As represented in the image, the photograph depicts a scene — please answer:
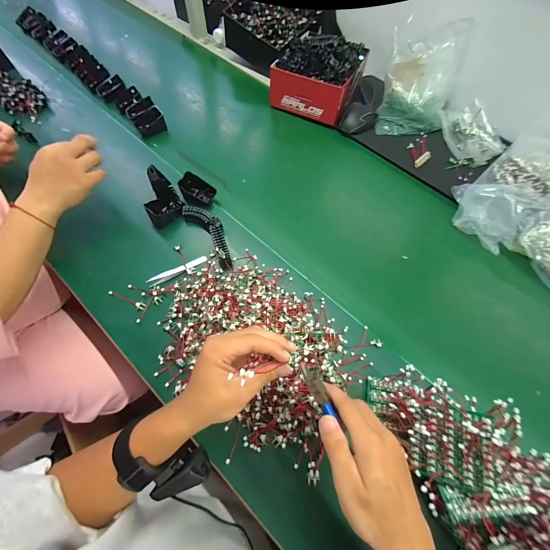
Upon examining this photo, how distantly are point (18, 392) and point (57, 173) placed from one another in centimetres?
42.4

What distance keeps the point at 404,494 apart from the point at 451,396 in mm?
157

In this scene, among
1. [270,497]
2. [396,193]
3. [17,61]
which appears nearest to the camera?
[270,497]

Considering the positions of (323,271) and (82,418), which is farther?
(323,271)

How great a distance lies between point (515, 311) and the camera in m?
0.51

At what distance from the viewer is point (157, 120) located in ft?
2.10

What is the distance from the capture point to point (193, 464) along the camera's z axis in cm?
28.6

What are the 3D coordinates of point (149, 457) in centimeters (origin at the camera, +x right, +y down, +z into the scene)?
(-12.5, 18.3, 26.1)

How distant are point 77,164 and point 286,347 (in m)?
0.45

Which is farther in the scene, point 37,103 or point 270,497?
point 37,103

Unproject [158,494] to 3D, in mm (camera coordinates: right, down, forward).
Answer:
(-133, 252, 298)

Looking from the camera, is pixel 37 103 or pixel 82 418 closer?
pixel 82 418

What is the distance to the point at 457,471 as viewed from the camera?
0.29 meters

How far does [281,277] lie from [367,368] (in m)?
0.20

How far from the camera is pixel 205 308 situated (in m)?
0.41

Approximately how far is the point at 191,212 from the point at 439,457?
532 millimetres

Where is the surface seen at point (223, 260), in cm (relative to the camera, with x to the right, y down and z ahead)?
(-9.1, -2.5, 46.0)

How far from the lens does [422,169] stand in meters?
0.63

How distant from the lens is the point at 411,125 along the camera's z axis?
0.67 meters

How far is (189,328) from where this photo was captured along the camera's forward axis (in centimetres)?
41.3

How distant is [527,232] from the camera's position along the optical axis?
1.583ft

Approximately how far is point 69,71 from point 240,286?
0.86 meters

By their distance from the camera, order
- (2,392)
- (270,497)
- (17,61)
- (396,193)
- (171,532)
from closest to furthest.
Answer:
(171,532) < (270,497) < (2,392) < (396,193) < (17,61)
